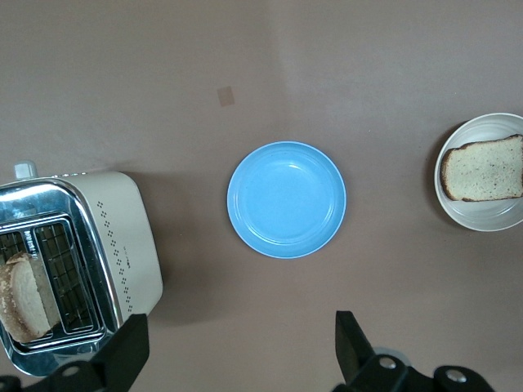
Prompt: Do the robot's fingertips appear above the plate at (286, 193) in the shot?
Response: no

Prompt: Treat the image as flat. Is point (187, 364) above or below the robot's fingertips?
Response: below

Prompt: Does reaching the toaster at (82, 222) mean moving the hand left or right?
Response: left

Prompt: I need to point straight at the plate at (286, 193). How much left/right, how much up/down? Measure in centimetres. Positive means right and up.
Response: (5, 4)

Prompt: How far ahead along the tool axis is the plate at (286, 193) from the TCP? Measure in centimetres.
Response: 38

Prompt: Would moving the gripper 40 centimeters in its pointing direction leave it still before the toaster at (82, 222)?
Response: no

